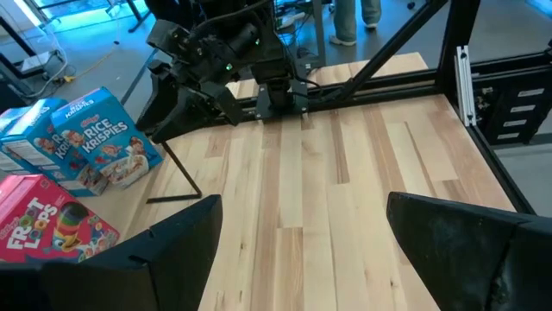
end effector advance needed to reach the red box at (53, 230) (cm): 13.3
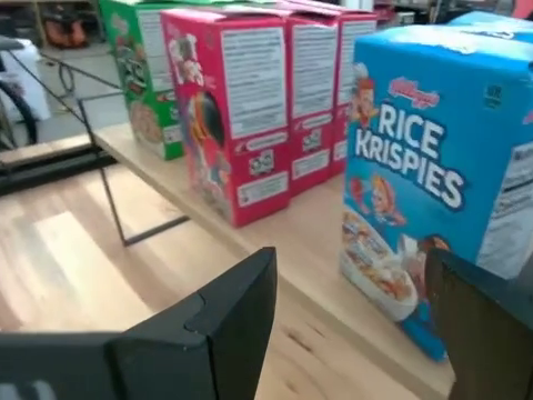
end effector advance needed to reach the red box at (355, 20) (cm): 17.9
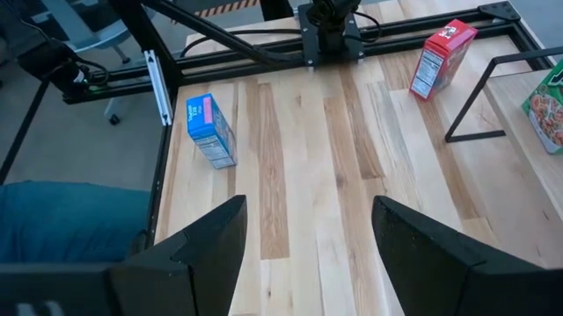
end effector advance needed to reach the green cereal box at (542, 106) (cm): 21.6
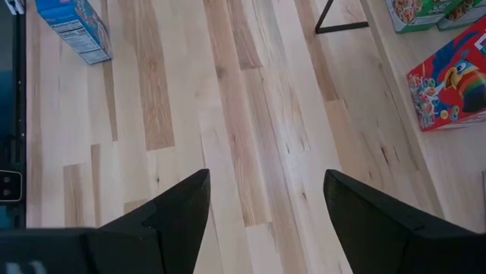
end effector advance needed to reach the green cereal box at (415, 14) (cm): 20.4
